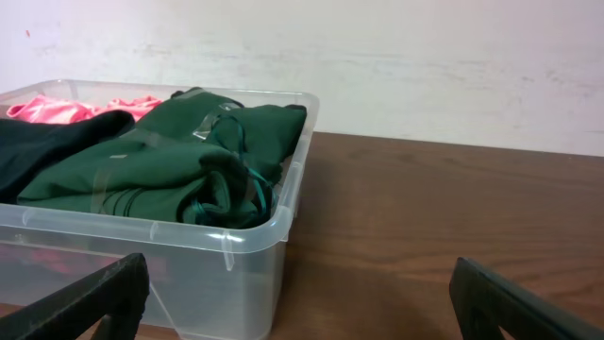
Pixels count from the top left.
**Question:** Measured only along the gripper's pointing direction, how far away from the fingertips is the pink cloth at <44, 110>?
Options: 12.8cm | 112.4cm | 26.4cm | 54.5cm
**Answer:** 26.4cm

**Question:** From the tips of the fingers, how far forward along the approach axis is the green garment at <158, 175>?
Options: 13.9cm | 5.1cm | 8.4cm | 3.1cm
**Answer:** 8.4cm

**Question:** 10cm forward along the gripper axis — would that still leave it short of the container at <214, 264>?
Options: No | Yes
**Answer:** No

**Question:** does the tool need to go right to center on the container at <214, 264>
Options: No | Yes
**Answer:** No

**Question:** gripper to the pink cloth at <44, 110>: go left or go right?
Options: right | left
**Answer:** left

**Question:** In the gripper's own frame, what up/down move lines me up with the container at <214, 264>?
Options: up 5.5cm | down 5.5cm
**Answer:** down 5.5cm

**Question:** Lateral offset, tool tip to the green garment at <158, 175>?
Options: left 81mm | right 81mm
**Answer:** left 81mm

